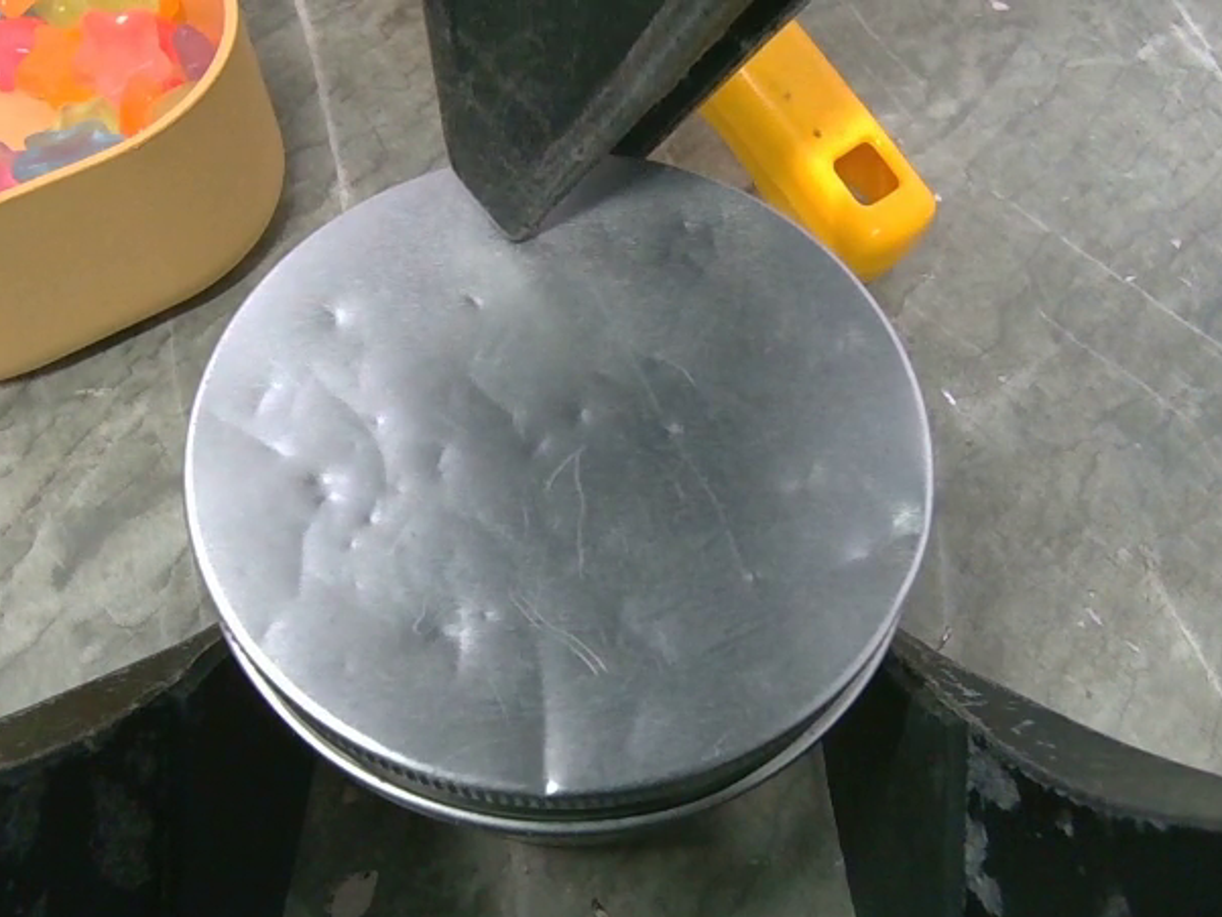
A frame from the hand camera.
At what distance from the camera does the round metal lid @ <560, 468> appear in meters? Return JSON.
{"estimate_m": 0.093}
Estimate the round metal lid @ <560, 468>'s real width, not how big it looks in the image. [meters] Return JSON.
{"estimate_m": 0.078}
